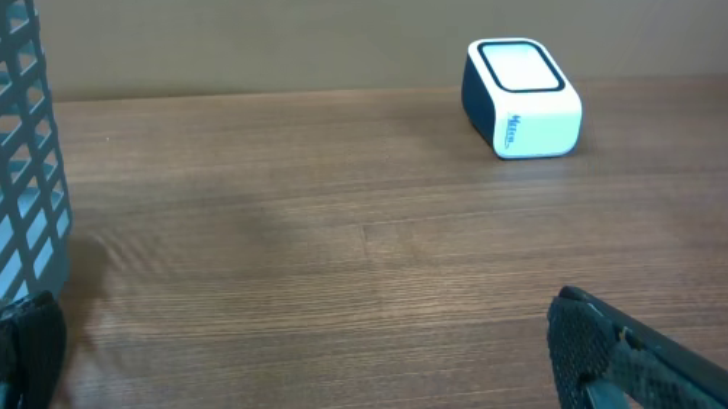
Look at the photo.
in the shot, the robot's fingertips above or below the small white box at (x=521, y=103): below
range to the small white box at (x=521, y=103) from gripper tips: 16 inches
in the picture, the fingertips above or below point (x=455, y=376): above
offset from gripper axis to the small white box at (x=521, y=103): 8 inches right and 3 inches down
